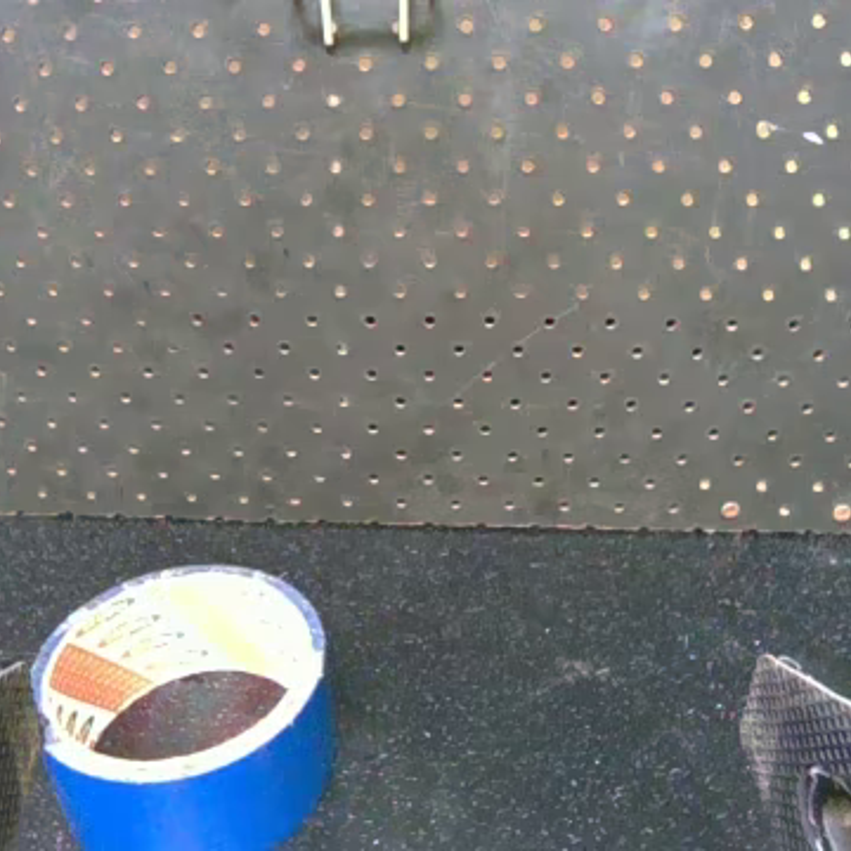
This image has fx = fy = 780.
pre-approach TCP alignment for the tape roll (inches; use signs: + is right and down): -3.3, +6.0
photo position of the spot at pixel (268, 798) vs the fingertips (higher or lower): lower
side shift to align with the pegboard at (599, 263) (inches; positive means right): +3.2
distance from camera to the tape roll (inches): 11.7
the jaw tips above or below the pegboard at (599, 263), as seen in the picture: below
